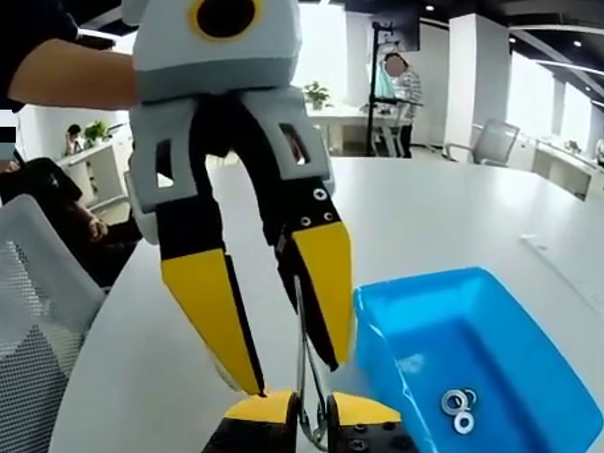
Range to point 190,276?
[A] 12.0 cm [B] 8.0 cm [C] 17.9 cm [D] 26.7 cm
[B] 8.0 cm
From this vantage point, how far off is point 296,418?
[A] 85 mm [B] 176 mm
[A] 85 mm
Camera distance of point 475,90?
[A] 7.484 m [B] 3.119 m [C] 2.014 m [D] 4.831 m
[B] 3.119 m
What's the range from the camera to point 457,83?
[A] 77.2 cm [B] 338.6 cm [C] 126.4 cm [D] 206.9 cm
[B] 338.6 cm
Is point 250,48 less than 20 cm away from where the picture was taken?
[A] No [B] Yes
[B] Yes
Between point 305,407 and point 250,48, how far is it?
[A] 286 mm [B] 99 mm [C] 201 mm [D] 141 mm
[C] 201 mm
